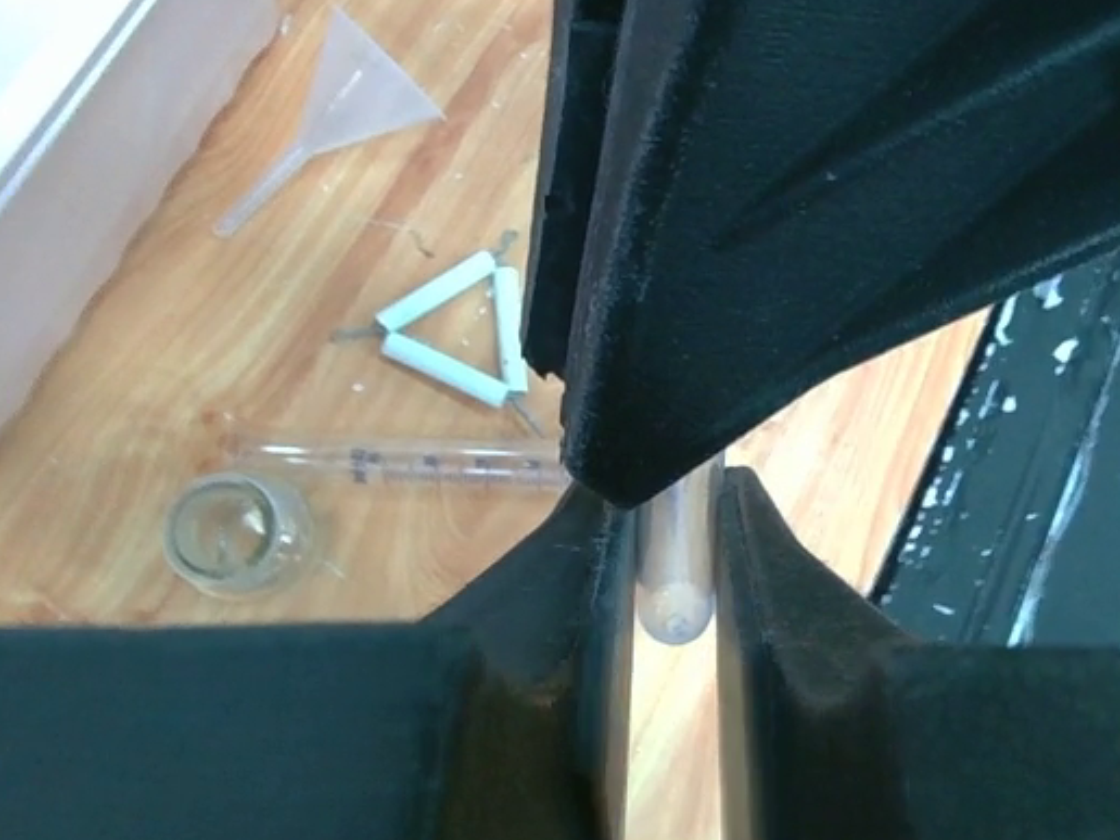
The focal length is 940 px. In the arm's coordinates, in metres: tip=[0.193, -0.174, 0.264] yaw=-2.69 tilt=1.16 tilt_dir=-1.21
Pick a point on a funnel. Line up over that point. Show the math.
Funnel: pixel (370, 100)
Spot straight below the gripper: (678, 477)
Offset right in the picture: about -0.094 m
Offset up in the picture: about 0.190 m
Picture right, in the arm's axes = (cos(yaw), sin(yaw)) = (cos(-2.69), sin(-2.69)) = (-0.900, -0.436)
Picture up, in the arm's axes = (-sin(yaw), cos(yaw)) = (0.436, -0.900)
Move = offset right * picture right + offset up * picture up = -0.094 * (-0.900, -0.436) + 0.190 * (0.436, -0.900) = (0.167, -0.130) m
New position = tip + move = (0.193, -0.174) + (0.167, -0.130) = (0.360, -0.304) m
Distance to move = sqrt(0.167^2 + (-0.130)^2) = 0.212 m
Already lined up (within 0.02 m)? 0.212 >= 0.02, so no
